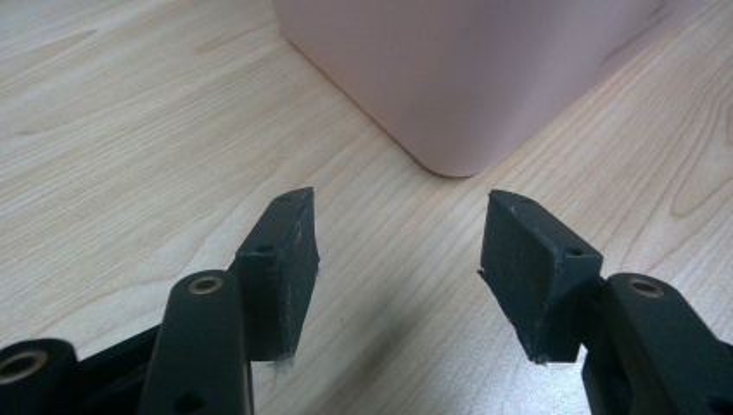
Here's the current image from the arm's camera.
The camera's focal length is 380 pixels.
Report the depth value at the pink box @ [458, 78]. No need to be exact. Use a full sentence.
The pink box @ [458, 78] appears at a camera distance of 12 cm.

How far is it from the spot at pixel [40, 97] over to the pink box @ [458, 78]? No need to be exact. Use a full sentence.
A straight line from the spot at pixel [40, 97] to the pink box @ [458, 78] would be 20 cm long.

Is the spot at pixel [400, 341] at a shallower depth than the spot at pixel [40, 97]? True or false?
True.

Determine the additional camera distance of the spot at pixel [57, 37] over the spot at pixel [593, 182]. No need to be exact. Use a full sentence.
From the camera, the spot at pixel [57, 37] is more distant than the spot at pixel [593, 182] by 4 cm.

